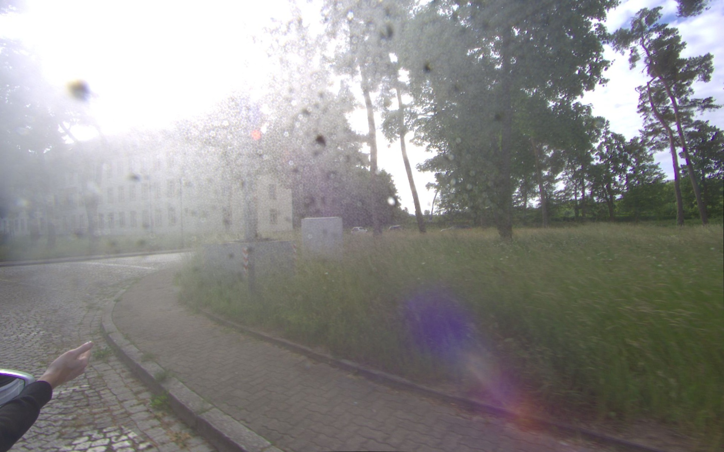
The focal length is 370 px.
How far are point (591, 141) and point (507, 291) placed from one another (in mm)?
15240

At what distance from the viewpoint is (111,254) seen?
2250cm

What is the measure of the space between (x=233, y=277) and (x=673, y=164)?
4764cm

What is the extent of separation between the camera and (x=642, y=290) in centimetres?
324

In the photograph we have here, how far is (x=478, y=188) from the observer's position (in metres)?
19.5

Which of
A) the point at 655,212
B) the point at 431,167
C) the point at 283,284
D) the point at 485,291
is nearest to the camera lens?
the point at 485,291

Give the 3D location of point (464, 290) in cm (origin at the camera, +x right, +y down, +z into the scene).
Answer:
(110, 60, 399)

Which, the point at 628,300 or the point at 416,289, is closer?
the point at 628,300

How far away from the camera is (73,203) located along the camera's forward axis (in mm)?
60923

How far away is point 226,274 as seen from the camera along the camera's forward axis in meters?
7.06

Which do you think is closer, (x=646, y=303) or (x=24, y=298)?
(x=646, y=303)

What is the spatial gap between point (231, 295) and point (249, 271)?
0.53 meters

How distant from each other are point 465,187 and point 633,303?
14732mm

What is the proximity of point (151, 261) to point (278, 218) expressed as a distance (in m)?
38.3

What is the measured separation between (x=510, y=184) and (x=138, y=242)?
2462cm

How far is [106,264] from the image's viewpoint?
16715 millimetres

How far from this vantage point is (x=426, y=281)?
4611mm

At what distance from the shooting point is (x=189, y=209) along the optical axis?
149 ft

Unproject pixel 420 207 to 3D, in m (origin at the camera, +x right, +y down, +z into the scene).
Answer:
(5.06, -2.11, 32.46)

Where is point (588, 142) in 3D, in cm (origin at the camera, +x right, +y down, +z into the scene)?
(970, -372, 1589)

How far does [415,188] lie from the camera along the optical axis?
32595 mm

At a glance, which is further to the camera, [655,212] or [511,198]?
[655,212]

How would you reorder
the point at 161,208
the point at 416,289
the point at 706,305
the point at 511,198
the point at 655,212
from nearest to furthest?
1. the point at 706,305
2. the point at 416,289
3. the point at 511,198
4. the point at 161,208
5. the point at 655,212
